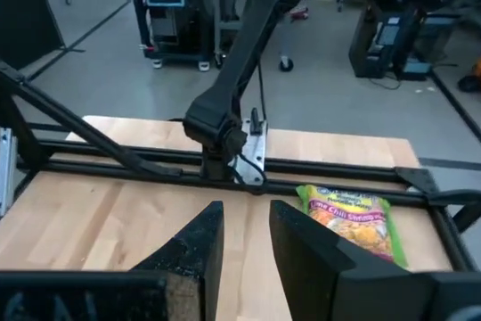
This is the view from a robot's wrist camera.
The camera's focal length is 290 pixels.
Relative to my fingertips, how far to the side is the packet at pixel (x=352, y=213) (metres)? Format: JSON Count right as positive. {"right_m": 0.195}
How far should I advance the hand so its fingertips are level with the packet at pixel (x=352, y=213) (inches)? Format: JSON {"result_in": 11.3}
